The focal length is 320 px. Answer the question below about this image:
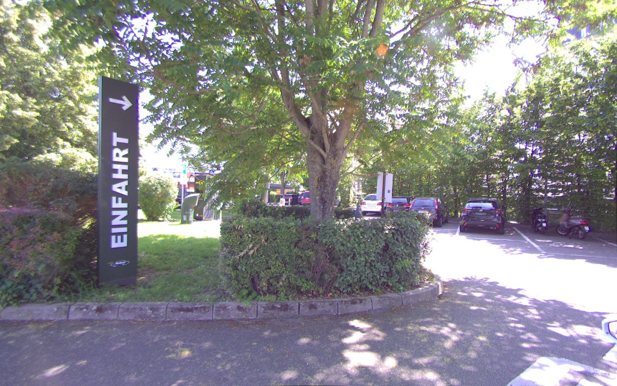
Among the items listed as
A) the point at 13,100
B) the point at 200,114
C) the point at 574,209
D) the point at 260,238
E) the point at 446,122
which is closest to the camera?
the point at 260,238

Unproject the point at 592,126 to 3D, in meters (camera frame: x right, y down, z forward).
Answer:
(9.78, -2.30, 10.99)

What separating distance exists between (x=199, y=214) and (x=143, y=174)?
3.11m

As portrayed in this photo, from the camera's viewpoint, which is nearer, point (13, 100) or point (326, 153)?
point (326, 153)

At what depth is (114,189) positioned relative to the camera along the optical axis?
452cm

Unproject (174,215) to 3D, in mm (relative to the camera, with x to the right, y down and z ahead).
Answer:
(-7210, 1014, 16668)

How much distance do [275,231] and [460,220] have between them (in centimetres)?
1227

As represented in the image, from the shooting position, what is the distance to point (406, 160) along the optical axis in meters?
6.61

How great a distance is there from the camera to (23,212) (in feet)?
11.3

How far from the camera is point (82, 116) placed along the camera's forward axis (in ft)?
46.7

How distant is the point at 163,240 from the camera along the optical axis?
8454mm

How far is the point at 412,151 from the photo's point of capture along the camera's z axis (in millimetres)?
6688

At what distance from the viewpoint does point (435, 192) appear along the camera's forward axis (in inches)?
816

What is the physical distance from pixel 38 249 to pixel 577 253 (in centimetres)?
1172

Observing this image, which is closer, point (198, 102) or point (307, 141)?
point (198, 102)

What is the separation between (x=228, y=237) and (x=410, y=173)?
21010 millimetres

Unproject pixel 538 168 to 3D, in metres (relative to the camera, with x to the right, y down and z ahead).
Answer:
(11.20, -1.26, 15.58)

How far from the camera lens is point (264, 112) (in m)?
5.43

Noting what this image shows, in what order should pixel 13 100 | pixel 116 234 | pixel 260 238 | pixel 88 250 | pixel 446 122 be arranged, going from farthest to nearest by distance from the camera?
1. pixel 13 100
2. pixel 446 122
3. pixel 88 250
4. pixel 116 234
5. pixel 260 238

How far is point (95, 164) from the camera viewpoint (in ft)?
14.3

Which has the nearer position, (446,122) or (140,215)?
(446,122)

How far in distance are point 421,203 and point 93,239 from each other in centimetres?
1454

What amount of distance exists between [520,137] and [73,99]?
1952 cm
